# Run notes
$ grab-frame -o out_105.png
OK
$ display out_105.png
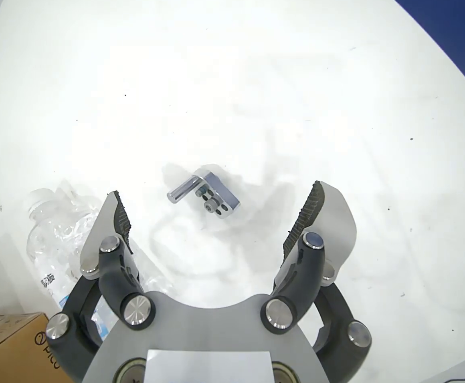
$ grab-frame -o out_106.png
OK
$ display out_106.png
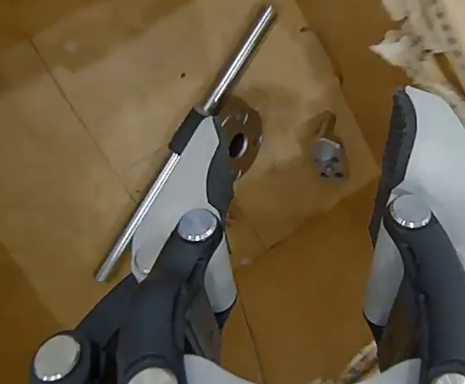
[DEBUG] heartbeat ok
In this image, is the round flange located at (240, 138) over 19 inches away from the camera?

no

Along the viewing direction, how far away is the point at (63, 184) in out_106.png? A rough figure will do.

12 inches

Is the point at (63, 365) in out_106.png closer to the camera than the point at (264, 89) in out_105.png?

yes

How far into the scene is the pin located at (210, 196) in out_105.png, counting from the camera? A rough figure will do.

6 inches

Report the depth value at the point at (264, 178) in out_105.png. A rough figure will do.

6 inches

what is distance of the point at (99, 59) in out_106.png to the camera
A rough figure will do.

11 inches

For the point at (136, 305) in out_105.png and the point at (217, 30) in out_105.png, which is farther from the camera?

the point at (217, 30) in out_105.png

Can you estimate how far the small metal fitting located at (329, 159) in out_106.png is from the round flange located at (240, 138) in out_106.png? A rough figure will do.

3 inches

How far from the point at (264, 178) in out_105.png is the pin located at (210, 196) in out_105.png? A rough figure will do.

2 inches

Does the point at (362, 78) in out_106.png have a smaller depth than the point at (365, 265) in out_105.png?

no

